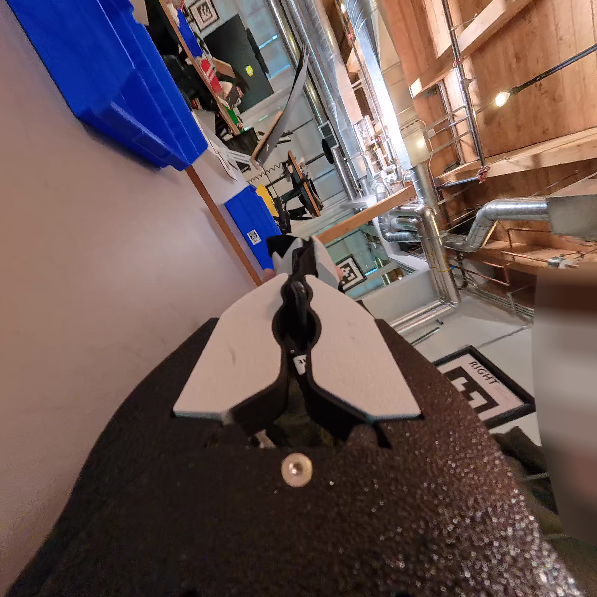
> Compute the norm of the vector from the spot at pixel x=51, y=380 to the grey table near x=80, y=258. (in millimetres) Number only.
116
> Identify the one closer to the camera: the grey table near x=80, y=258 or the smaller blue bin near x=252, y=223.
grey table
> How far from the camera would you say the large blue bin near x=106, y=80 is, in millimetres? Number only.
302
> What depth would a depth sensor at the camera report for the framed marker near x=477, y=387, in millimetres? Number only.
688
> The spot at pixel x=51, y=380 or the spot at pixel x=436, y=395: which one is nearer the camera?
spot at pixel x=436, y=395
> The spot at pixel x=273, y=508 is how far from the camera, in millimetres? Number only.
44
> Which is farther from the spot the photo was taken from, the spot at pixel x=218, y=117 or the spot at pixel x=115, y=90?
spot at pixel x=218, y=117
